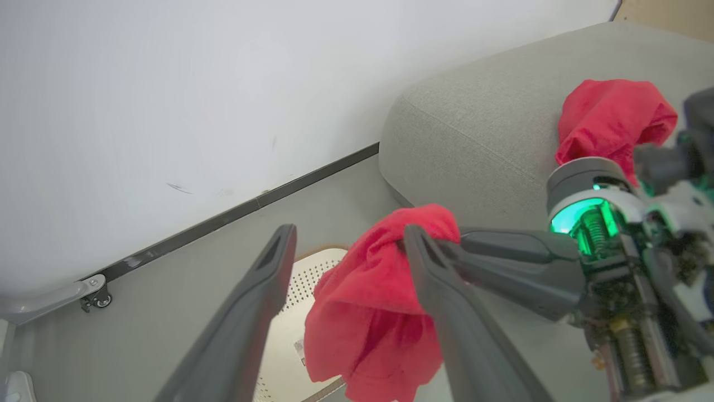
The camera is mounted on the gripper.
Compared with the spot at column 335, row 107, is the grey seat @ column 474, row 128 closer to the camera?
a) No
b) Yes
b
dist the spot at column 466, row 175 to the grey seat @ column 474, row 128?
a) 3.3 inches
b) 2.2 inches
a
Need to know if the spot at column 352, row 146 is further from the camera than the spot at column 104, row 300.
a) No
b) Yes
b
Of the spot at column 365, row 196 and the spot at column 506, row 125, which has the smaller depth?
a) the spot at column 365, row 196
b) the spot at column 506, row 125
b
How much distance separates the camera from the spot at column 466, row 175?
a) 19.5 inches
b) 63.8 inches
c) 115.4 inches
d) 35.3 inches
a
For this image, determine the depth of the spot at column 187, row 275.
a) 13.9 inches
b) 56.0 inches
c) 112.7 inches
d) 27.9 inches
d
